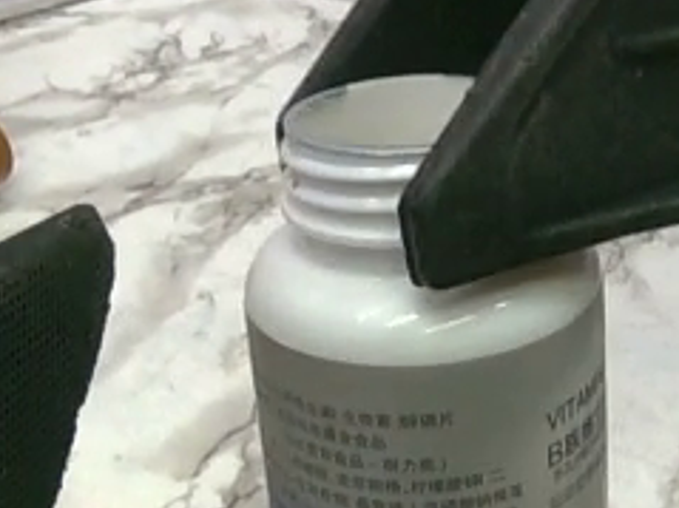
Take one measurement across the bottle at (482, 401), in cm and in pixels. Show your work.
Actual span ≈ 4.8 cm
Opposite edges: (259, 430), (605, 386)
Span in pixels = sqrt((605 - 259)^2 + (430 - 386)^2) = 349 px
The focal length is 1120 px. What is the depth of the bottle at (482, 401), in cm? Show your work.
Distance = focal length * actual span / span in pixels = 1120 * 4.8 / 349 = 15.4 cm
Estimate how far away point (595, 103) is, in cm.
13.9
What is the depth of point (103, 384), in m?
0.444
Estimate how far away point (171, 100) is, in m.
0.642
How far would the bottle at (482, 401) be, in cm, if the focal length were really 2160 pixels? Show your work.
Distance = focal length * actual span / span in pixels = 2160 * 4.8 / 349 = 29.7 cm
